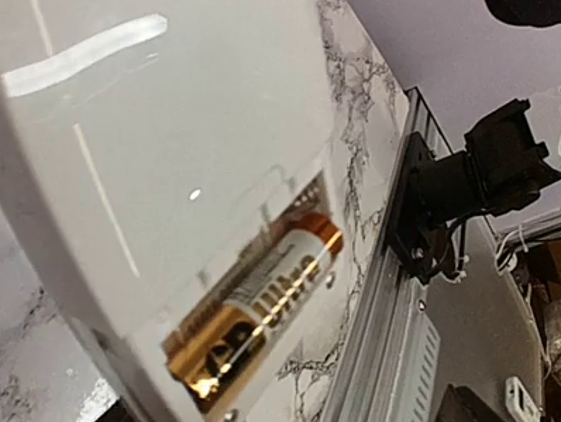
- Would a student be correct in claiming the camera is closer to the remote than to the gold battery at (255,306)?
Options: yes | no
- yes
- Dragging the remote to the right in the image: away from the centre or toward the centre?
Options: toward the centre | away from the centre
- toward the centre
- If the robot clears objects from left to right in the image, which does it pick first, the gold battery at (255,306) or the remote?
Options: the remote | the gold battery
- the remote
